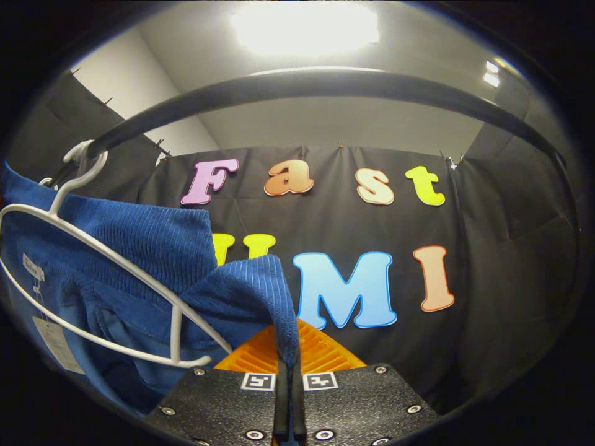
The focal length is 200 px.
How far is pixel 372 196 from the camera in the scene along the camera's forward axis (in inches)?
31.97

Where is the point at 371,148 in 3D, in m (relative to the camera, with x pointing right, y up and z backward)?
(0.431, 0.486, -1.019)

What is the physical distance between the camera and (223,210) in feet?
2.646

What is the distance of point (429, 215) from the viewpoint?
2.444ft

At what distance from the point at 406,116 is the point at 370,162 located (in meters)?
1.593

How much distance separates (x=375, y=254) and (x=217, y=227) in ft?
2.034

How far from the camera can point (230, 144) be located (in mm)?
2454

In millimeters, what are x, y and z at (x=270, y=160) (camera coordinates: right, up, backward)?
(-137, 365, -971)

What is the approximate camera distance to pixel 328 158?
3.179ft

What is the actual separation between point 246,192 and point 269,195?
0.110 metres

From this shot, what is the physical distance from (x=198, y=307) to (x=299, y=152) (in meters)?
1.012

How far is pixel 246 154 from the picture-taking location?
1.012 metres

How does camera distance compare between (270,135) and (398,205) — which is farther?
(270,135)

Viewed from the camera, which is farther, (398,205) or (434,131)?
(434,131)

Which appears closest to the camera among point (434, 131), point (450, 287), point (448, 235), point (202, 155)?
point (450, 287)

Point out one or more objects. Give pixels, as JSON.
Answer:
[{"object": "rail", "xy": [325, 83]}]

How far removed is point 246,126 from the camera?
216.5cm

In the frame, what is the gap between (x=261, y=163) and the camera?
3.163 ft
